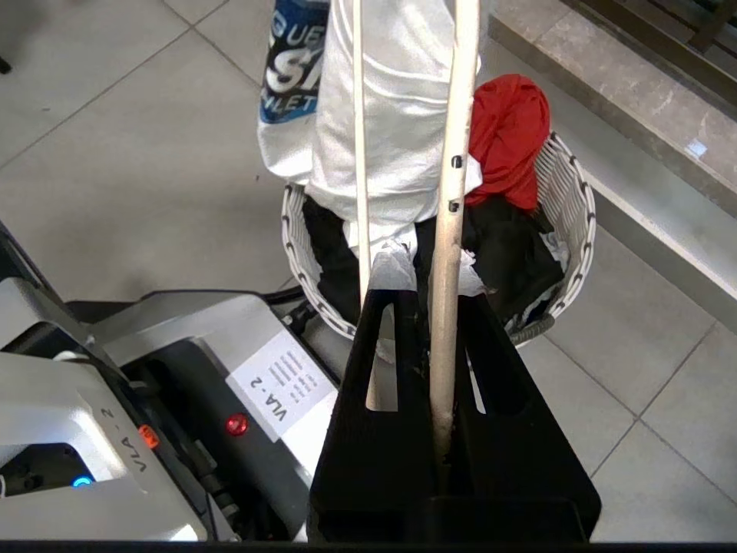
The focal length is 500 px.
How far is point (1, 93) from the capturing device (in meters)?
1.090

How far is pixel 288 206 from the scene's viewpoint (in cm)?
61.4

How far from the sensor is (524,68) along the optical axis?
78.3cm

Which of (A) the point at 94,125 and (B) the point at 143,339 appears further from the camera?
(A) the point at 94,125

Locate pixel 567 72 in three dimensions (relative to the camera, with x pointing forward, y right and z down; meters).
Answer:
(0.716, 0.290, -0.297)

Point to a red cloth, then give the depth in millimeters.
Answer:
(511, 130), 569 millimeters

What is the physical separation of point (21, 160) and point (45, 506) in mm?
1011

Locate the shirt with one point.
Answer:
[392,99]

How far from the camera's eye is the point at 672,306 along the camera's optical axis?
0.874 m

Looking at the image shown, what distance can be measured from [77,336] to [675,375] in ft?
2.910

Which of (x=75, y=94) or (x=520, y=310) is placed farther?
(x=75, y=94)

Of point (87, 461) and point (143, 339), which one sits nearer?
point (87, 461)

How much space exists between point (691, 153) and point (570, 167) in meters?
0.208

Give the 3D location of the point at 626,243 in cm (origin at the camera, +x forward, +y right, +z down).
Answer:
(91.3, 47.9, -6.0)

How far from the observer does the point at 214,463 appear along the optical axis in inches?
23.65

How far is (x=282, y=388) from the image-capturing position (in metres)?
0.616

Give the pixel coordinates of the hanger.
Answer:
[450,230]

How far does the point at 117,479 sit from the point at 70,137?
939 millimetres

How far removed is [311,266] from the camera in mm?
604

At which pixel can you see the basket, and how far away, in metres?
[569,206], 0.620 metres

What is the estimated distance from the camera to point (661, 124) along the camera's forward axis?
679mm

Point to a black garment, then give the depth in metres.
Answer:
(500, 245), 0.571 metres
